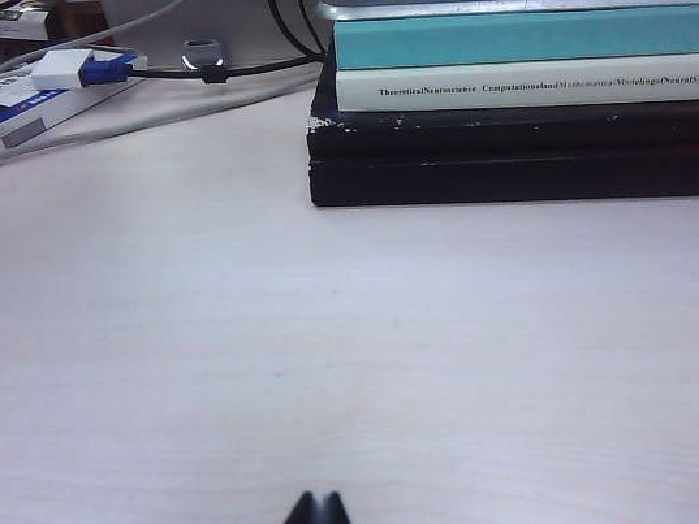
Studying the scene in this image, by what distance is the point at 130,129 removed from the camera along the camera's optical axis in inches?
19.94

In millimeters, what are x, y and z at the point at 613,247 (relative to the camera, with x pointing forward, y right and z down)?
(330, 150, -8)

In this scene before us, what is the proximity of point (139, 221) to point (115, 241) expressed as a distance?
0.91 inches

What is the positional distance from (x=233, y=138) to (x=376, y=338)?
0.261 metres

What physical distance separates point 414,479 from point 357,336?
8.3 cm

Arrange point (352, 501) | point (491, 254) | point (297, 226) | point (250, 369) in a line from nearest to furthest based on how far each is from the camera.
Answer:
point (352, 501) → point (250, 369) → point (491, 254) → point (297, 226)

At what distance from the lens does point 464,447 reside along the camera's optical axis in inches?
9.28

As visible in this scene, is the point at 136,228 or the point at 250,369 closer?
the point at 250,369

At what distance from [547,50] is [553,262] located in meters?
0.136

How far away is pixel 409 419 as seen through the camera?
0.249m

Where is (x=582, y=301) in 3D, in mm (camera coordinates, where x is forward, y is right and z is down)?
(298, 119, 20)

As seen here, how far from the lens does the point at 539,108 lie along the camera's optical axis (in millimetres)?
366

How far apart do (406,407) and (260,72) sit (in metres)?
0.403

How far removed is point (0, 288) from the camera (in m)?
0.347

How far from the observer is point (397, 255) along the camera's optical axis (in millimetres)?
341

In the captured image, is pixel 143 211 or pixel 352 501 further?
pixel 143 211

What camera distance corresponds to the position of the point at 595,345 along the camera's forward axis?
27.4 cm

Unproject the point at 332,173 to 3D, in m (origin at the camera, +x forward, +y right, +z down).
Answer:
(0.374, -0.011, -0.056)

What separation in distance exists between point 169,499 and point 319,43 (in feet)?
1.541

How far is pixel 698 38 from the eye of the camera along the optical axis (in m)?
0.352

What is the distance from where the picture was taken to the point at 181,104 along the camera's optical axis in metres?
0.547

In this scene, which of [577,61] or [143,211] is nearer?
[577,61]

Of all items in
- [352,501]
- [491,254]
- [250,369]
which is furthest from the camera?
[491,254]
